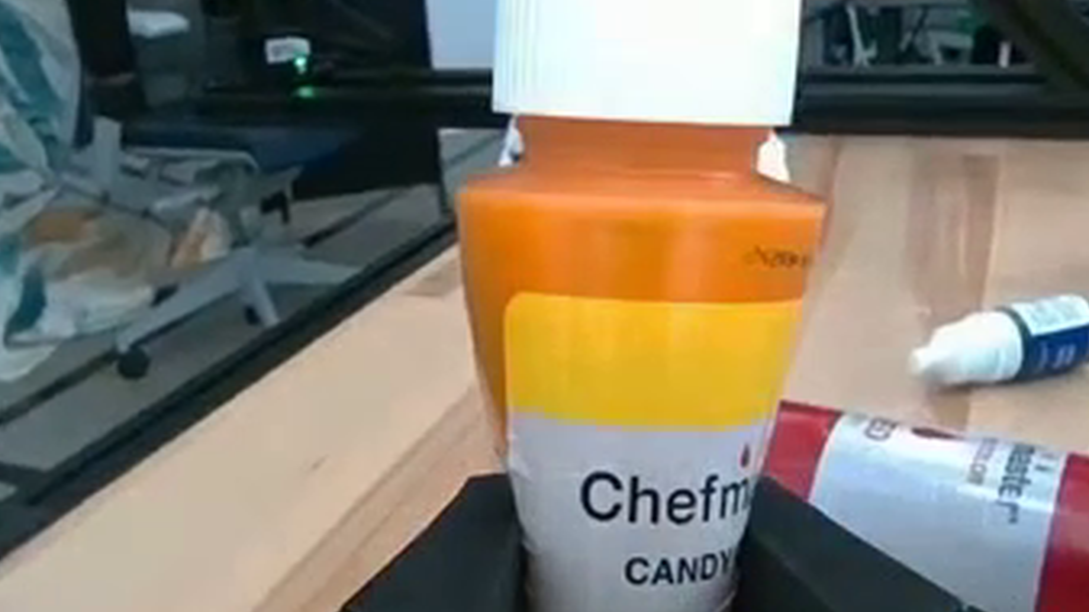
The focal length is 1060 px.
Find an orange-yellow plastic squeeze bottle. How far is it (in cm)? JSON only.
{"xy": [636, 426], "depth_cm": 8.7}
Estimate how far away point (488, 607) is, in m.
0.077
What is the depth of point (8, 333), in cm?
244.5
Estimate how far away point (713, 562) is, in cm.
9.3
